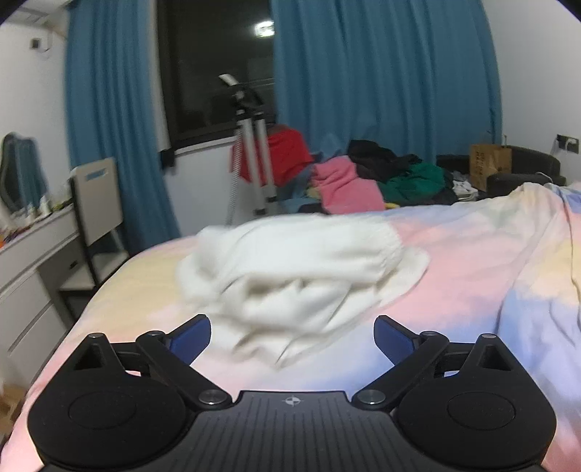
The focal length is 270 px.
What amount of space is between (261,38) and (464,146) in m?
1.57

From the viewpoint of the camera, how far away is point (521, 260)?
0.39 meters

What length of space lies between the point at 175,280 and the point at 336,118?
1.43 m

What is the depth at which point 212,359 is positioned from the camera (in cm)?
30.2

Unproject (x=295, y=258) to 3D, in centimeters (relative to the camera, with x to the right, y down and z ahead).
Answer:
(0.1, 0.5, 30.7)

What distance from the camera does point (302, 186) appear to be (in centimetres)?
147.2

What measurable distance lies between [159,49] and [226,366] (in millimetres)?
2054

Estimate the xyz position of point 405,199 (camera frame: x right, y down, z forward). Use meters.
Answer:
(0.509, -0.248, 1.162)

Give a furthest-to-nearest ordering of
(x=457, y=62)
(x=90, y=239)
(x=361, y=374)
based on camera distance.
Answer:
(x=457, y=62)
(x=90, y=239)
(x=361, y=374)

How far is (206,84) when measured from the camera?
1494mm

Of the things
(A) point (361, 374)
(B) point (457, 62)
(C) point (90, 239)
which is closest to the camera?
(A) point (361, 374)

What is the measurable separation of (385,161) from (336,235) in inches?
45.56

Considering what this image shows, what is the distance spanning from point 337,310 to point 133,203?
1726 mm

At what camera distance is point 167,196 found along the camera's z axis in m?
1.66

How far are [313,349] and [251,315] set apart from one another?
0.08 metres

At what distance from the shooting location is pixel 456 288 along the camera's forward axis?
0.36 meters

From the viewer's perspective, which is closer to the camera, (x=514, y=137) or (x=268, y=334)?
(x=268, y=334)

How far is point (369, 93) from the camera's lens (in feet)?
4.72

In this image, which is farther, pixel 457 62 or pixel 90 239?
pixel 457 62

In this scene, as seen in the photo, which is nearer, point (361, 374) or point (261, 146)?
point (361, 374)

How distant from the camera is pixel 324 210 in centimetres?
129.3

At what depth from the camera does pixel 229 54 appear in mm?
1401

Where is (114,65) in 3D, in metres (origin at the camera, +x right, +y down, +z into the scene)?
(-1.205, -1.263, 1.187)
